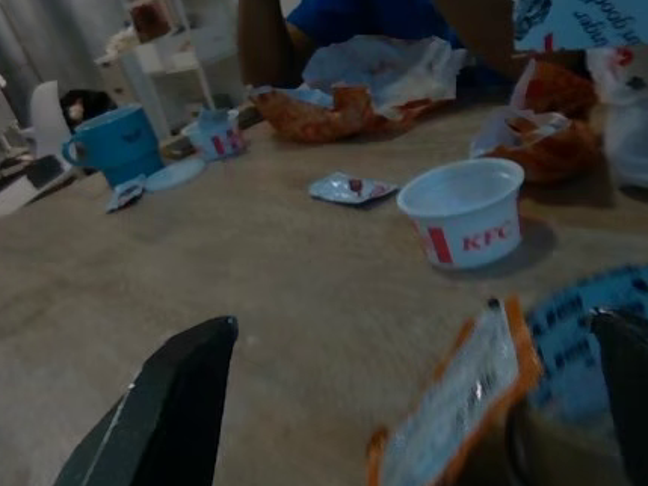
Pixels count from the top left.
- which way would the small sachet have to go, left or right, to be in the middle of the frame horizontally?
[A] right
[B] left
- [B] left
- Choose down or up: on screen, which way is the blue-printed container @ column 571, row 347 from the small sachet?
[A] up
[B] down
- [A] up
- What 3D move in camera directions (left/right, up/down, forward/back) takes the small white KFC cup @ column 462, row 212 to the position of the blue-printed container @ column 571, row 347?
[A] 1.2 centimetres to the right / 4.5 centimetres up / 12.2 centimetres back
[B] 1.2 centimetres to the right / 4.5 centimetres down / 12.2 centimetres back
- [B] 1.2 centimetres to the right / 4.5 centimetres down / 12.2 centimetres back
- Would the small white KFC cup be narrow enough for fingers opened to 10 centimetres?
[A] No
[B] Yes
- [B] Yes
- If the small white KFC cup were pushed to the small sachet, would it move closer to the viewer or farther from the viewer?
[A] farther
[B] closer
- [B] closer
